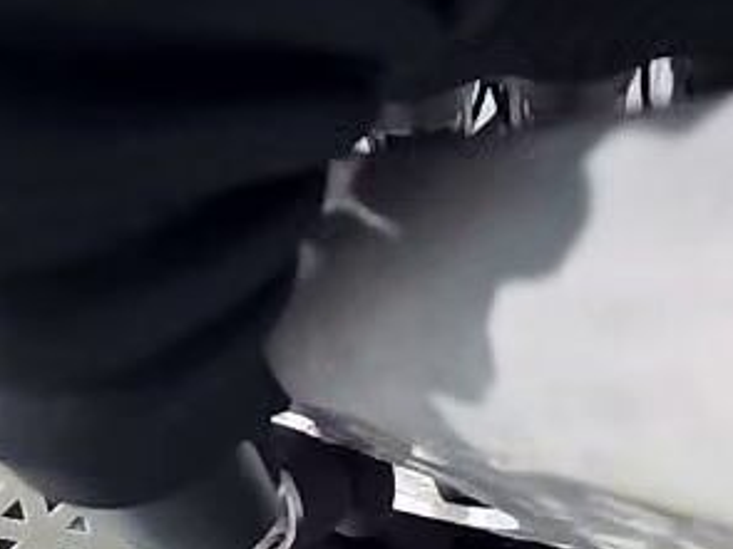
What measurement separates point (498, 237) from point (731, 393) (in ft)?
0.073

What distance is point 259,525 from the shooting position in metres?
0.100

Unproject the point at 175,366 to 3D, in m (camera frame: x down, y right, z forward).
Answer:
(0.008, -0.017, 0.072)

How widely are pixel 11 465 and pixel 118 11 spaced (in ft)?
0.147

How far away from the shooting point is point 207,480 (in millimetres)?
88

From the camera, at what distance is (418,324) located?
7.3cm

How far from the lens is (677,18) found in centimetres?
6.8

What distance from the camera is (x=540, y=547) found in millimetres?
115

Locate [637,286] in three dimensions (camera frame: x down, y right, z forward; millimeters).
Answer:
(1, 21, 60)

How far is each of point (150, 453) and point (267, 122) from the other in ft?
0.122

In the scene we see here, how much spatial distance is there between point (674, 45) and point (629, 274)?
22mm

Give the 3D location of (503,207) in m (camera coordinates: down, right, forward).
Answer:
(-0.005, 0.011, 0.066)

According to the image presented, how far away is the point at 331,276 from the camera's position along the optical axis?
3.09 inches

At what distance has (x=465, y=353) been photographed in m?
0.070

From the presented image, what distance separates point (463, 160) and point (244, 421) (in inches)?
1.44

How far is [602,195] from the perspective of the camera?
6.1 centimetres

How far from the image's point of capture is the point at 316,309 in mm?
80

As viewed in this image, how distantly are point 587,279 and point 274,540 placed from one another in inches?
2.61

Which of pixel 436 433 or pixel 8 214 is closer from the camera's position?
pixel 8 214
